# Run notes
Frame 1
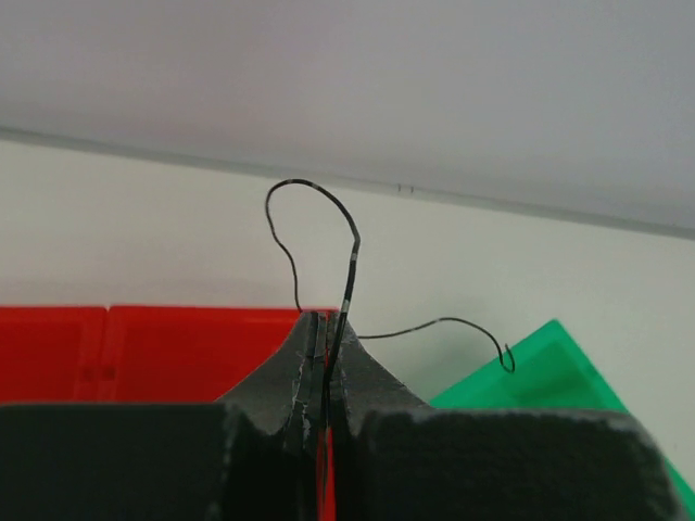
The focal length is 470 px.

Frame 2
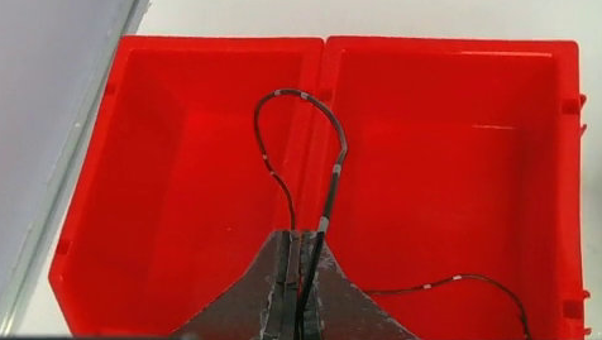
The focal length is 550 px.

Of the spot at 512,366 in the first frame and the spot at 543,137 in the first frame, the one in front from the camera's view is the spot at 512,366 in the first frame.
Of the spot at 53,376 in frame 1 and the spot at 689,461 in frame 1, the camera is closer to the spot at 53,376 in frame 1.
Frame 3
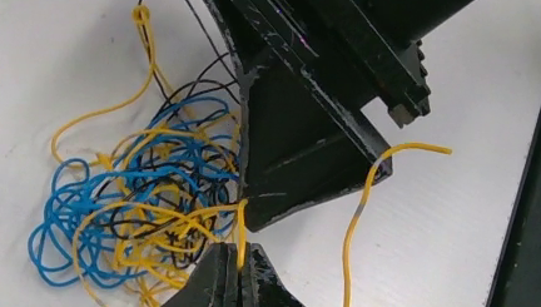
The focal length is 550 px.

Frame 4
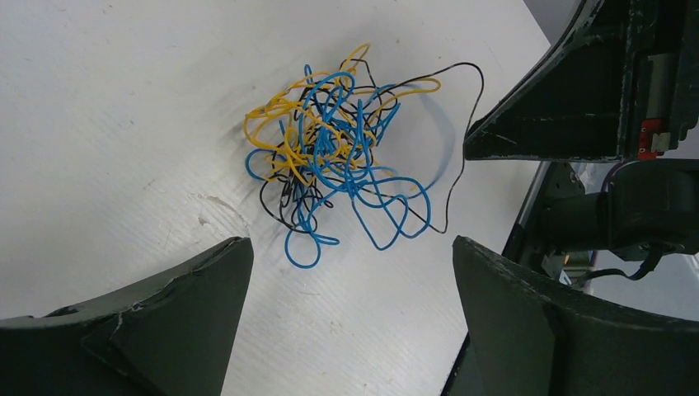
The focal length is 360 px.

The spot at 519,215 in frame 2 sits 11.6 in from the camera.
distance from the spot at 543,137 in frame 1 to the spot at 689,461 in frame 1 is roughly 10.2 in
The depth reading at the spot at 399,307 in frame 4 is 11.2 in.
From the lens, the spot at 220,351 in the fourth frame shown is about 4.6 in away.
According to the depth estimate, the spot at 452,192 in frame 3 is 13.1 in from the camera.
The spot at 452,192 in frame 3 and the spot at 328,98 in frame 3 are 6.8 in apart.
